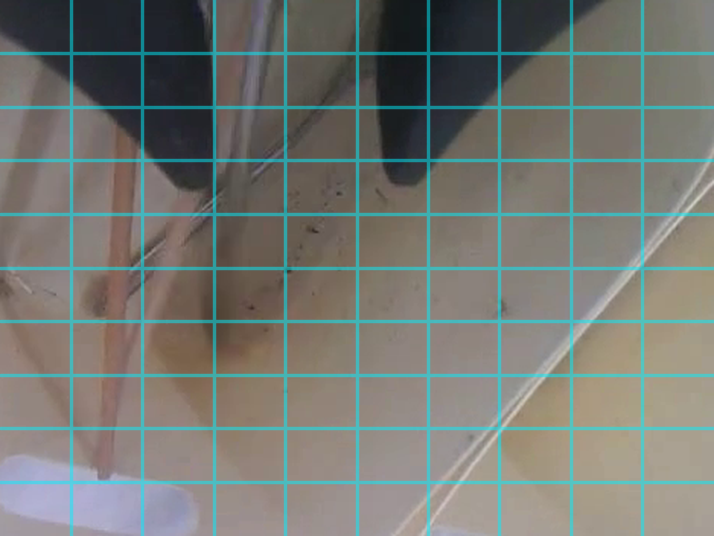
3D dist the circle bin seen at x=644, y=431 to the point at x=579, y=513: 2.1 in.
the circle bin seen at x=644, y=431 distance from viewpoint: 15.4 in.
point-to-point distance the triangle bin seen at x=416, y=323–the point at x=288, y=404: 3.1 in.
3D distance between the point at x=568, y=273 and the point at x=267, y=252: 6.1 in.
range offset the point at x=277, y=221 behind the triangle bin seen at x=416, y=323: 2.0 in.
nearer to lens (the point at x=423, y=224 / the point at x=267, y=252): The point at x=423, y=224.
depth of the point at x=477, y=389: 10.0 in.
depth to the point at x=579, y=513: 15.1 in.
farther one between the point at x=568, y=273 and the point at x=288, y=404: The point at x=288, y=404.
